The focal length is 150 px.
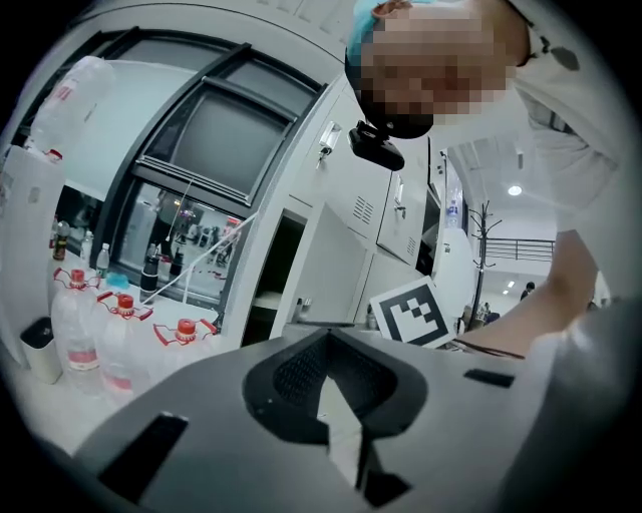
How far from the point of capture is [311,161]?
0.323 metres

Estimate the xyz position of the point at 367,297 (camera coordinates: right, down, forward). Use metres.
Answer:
(0.124, 0.114, 0.389)

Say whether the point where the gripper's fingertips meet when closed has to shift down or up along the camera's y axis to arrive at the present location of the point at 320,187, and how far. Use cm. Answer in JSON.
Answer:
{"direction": "up", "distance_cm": 21.2}

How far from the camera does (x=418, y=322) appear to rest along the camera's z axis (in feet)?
0.362

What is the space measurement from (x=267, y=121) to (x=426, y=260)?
4.773 feet

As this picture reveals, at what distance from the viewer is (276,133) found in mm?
964

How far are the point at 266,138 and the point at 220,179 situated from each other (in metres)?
0.465

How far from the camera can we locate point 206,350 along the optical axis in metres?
0.386

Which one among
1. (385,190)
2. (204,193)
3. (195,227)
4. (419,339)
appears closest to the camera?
(419,339)

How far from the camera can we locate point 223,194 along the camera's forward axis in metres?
0.778

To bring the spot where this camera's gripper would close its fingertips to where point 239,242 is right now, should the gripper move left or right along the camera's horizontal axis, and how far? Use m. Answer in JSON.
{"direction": "left", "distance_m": 0.545}

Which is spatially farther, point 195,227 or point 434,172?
point 195,227

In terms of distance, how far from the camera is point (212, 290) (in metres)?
0.912

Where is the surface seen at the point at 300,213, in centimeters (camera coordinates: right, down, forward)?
(-4.6, -8.9, 32.0)

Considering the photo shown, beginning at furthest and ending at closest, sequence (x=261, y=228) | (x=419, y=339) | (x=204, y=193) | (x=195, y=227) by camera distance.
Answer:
(x=195, y=227), (x=204, y=193), (x=261, y=228), (x=419, y=339)

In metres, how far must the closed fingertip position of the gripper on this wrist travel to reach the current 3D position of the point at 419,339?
0.077

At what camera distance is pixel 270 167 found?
0.903 metres

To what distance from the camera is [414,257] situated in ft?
1.887

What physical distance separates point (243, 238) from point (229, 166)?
1.723 feet

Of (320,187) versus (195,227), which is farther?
(195,227)

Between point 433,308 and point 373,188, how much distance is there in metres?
0.411

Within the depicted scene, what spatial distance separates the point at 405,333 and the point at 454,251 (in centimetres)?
90.9

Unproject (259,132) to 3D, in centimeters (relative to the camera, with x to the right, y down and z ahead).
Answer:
(-46.7, -92.0, 90.5)

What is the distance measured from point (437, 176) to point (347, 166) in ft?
2.085

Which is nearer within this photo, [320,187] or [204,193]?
[320,187]

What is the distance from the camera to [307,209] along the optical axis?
1.074ft

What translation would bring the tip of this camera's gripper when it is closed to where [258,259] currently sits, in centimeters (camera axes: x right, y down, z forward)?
(-13.1, -4.5, 17.2)
